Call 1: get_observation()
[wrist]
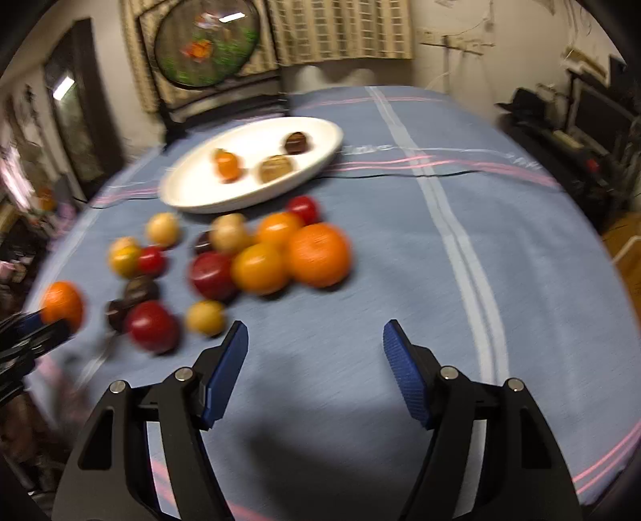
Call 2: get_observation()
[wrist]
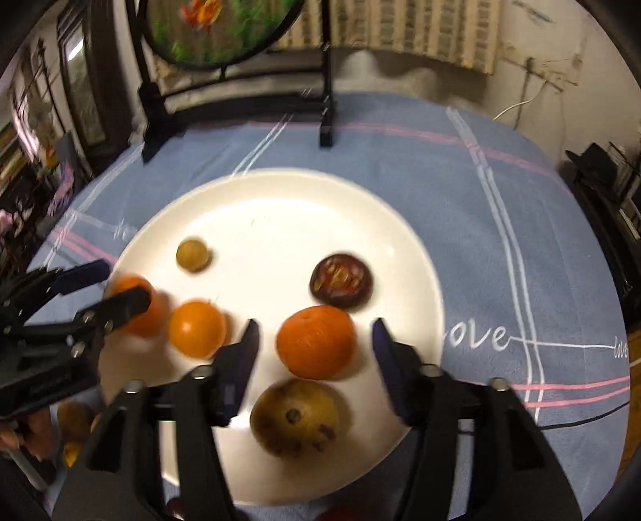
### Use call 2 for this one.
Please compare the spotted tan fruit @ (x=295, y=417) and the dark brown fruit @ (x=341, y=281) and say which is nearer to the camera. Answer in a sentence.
The spotted tan fruit is the nearer one.

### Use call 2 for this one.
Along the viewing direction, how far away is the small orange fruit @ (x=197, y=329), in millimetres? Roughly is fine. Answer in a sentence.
I'd say 128 mm.

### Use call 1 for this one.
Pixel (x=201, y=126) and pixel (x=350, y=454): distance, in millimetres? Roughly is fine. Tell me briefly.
Close to 788 mm.

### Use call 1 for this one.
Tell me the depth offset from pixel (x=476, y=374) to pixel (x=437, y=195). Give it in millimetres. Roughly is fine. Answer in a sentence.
It's 112 mm deeper.

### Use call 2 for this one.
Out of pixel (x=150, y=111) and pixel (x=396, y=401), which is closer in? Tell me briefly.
Pixel (x=396, y=401), I think.

